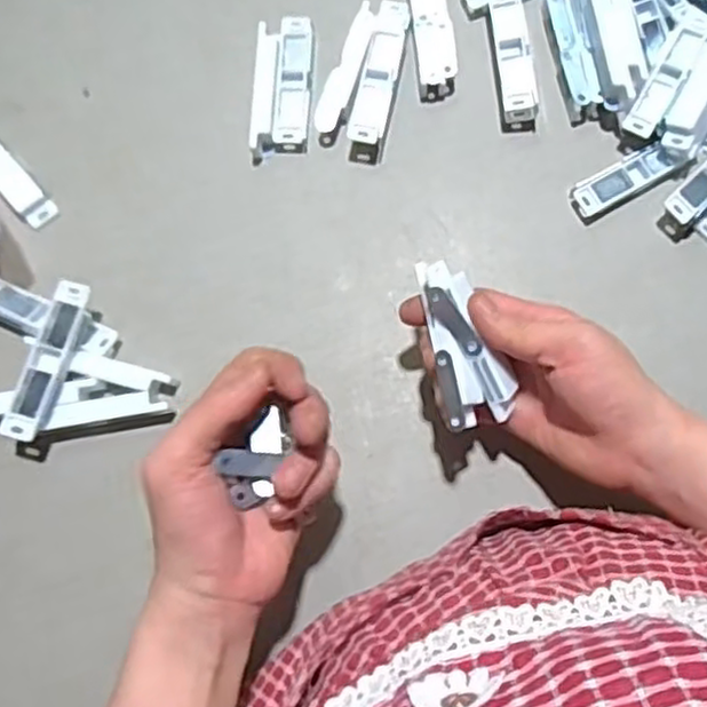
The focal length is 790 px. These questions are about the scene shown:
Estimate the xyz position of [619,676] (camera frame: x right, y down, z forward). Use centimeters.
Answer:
(7.3, 8.6, 21.6)

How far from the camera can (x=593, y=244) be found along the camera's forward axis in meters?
0.513

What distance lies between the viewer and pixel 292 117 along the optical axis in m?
0.540

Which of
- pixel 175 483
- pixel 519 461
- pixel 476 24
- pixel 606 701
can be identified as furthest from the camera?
pixel 476 24

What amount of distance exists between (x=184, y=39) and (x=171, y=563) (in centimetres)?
37.1

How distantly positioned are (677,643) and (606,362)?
7.50 inches

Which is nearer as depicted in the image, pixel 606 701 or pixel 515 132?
pixel 606 701

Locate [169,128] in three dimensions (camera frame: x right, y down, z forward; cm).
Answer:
(-12.5, -15.9, 55.8)

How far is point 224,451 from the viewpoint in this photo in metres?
0.404

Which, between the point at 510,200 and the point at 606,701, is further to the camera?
the point at 510,200

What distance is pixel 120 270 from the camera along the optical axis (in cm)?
54.1

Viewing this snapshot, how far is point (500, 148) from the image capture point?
0.537 metres

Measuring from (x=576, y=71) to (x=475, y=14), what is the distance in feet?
0.294

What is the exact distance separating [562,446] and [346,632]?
0.480ft

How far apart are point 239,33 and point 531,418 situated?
1.141 feet

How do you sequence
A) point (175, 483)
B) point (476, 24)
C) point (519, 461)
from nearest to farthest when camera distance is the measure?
point (175, 483), point (519, 461), point (476, 24)

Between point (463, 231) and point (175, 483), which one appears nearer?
point (175, 483)

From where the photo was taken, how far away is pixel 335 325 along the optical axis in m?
0.520

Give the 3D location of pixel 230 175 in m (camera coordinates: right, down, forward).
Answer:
(-0.081, -0.124, 0.547)

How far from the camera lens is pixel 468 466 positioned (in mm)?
497

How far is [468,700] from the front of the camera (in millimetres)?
238

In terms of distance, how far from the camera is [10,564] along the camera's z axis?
0.524 meters
